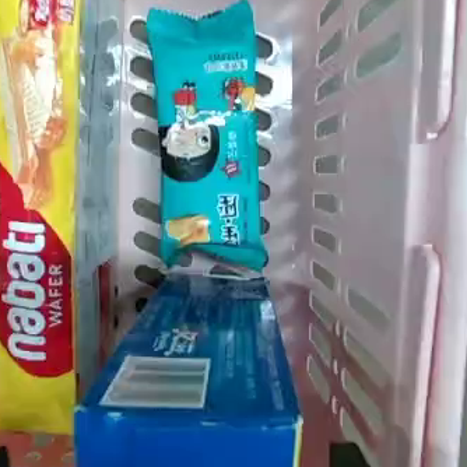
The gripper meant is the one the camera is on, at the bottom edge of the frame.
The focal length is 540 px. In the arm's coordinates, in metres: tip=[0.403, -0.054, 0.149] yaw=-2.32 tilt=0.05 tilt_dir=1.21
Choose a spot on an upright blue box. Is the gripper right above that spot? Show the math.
Upright blue box: at (189, 438)
Spot straight below the gripper: (175, 448)
Offset right in the image ≈ 0.007 m
Offset up in the image ≈ 0.017 m
Image right, in the arm's axes = (cos(yaw), sin(yaw)) = (cos(-2.32), sin(-2.32)) = (-0.681, -0.732)
Image up, in the arm's axes = (-sin(yaw), cos(yaw)) = (0.732, -0.681)
Move = offset right × image right + offset up × image up = 0.007 × (-0.681, -0.732) + 0.017 × (0.732, -0.681) = (0.008, -0.017) m
Goal = tip + move = (0.403, -0.054) + (0.008, -0.017) = (0.411, -0.071) m
Distance to move = √(0.008² + (-0.017)²) = 0.019 m
Lined up (within 0.02 m)? 0.019 < 0.02, so yes
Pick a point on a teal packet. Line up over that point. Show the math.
Teal packet: at (206, 151)
Spot straight below the gripper: (175, 448)
Offset right in the image ≈ 0.005 m
Offset up in the image ≈ 0.090 m
Image right, in the arm's axes = (cos(yaw), sin(yaw)) = (cos(-2.32), sin(-2.32)) = (-0.681, -0.732)
Image up, in the arm's axes = (-sin(yaw), cos(yaw)) = (0.732, -0.681)
Move = offset right × image right + offset up × image up = 0.005 × (-0.681, -0.732) + 0.090 × (0.732, -0.681) = (0.062, -0.065) m
Goal = tip + move = (0.403, -0.054) + (0.062, -0.065) = (0.465, -0.119) m
Distance to move = √(0.062² + (-0.065)²) = 0.090 m
Already lined up (within 0.02 m)? 0.090 ≥ 0.02, so no
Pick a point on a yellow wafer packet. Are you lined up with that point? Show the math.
Yellow wafer packet: at (37, 202)
Spot straight below the gripper: (175, 448)
Offset right in the image ≈ -0.054 m
Offset up in the image ≈ 0.070 m
Image right, in the arm's axes = (cos(yaw), sin(yaw)) = (cos(-2.32), sin(-2.32)) = (-0.681, -0.732)
Image up, in the arm's axes = (-sin(yaw), cos(yaw)) = (0.732, -0.681)
Move = offset right × image right + offset up × image up = -0.054 × (-0.681, -0.732) + 0.070 × (0.732, -0.681) = (0.088, -0.008) m
Goal = tip + move = (0.403, -0.054) + (0.088, -0.008) = (0.491, -0.062) m
Distance to move = √(0.088² + (-0.008)²) = 0.088 m
Lined up (within 0.02 m)? 0.088 ≥ 0.02, so no
